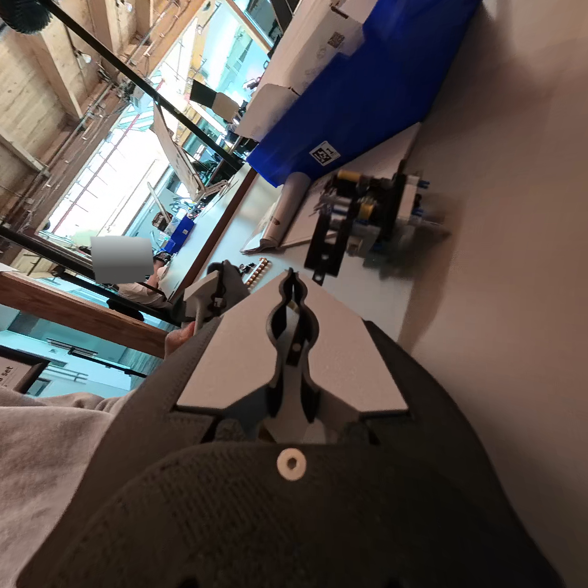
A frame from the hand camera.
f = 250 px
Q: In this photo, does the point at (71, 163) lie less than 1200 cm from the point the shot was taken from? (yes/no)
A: Yes.
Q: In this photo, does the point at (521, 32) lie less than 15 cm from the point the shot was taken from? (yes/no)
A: No.
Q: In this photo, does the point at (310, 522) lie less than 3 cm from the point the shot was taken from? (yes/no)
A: No.
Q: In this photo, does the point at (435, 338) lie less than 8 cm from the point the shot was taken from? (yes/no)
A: No.
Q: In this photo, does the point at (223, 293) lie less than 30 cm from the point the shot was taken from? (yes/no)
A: Yes.
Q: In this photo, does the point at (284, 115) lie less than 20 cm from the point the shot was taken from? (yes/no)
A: No.
